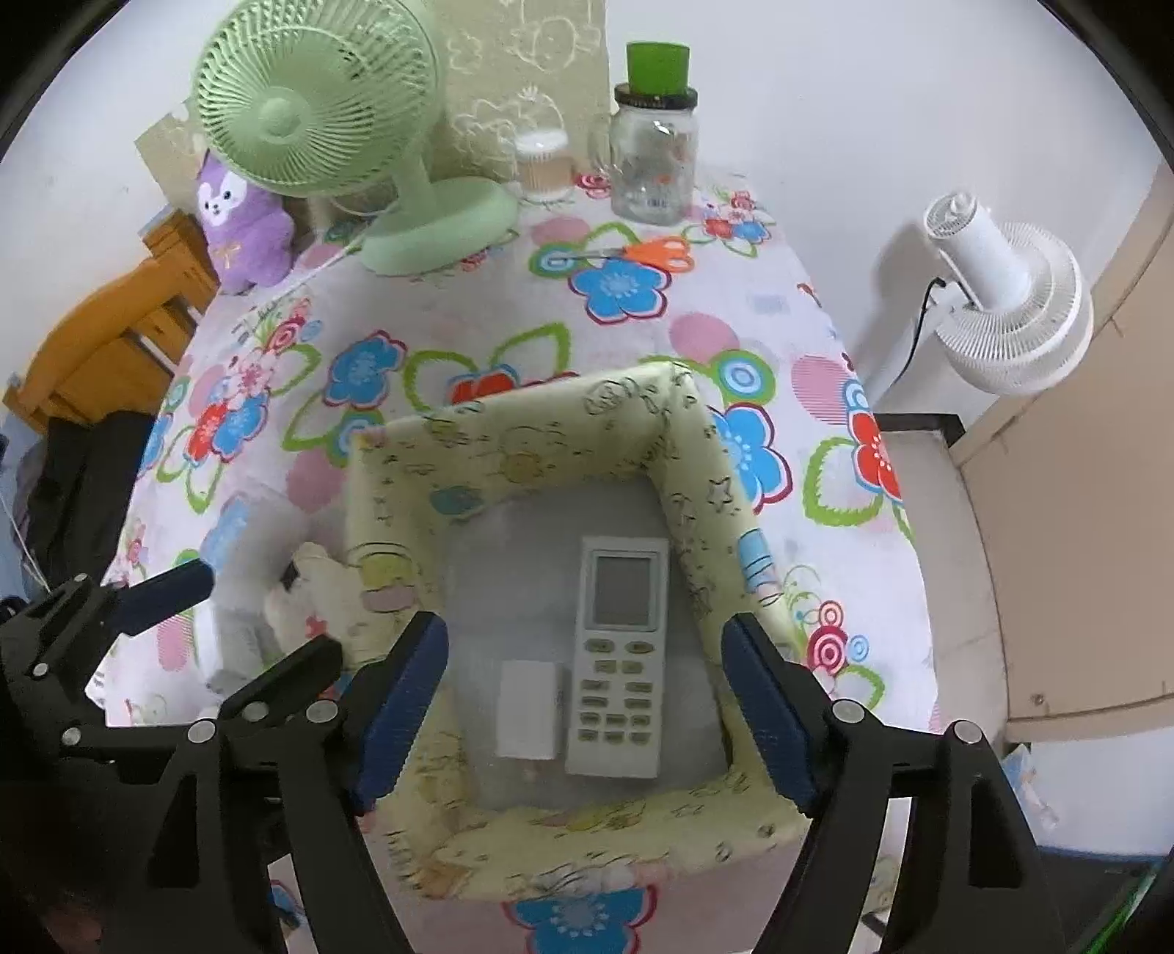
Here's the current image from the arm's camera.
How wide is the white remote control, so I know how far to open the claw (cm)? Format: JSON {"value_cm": 4.4}
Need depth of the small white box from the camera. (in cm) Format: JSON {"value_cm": 18.4}
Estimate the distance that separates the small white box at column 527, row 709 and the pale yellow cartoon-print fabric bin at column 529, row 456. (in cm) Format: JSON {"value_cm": 11.7}
